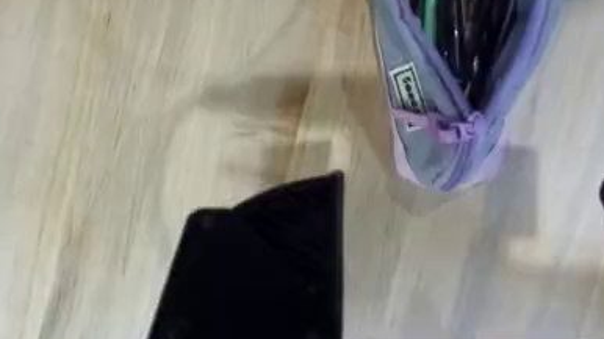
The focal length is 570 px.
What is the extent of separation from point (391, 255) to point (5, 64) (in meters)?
0.299

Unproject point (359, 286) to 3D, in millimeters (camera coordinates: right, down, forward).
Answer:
(41, 82, 401)

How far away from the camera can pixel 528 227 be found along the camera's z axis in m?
0.391

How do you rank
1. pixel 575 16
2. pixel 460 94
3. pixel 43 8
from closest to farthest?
pixel 460 94 < pixel 575 16 < pixel 43 8

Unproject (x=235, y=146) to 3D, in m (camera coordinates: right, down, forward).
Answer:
(-0.046, -0.017, 0.401)

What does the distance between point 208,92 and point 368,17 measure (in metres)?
0.123

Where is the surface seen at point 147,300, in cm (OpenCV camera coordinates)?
(-10.7, 9.1, 41.3)

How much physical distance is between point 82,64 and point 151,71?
0.048m

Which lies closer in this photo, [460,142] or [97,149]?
[460,142]

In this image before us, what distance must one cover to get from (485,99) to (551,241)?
0.456 feet

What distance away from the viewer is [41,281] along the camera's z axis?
41.7cm

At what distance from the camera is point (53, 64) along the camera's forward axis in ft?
1.332

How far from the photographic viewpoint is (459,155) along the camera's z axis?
0.316 metres

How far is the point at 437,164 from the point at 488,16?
0.330 ft

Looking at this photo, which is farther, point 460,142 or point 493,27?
point 493,27

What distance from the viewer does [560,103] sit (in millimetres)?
383

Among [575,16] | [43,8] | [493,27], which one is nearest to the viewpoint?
[493,27]

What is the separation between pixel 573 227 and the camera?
0.388 metres

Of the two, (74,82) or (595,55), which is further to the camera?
(74,82)

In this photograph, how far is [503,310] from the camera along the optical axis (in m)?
0.396

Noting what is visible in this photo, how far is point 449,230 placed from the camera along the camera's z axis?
395 millimetres

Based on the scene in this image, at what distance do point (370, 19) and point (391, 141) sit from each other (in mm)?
86

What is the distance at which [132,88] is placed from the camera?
15.88 inches
